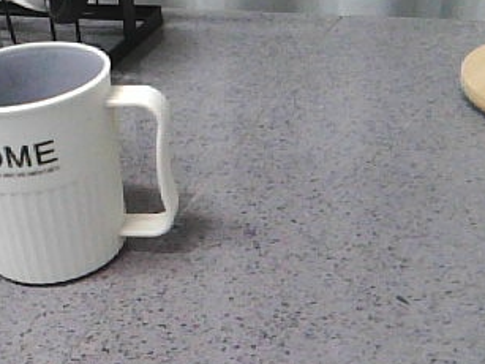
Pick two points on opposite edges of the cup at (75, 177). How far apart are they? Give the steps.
True span ≈ 11.5 cm
Edge pixels: (32, 42), (103, 264)
Span in the image = √((103 − 32)² + (264 − 42)²) = 233 px
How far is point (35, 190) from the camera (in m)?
0.34
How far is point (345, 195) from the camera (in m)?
0.41
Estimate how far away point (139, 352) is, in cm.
32.9
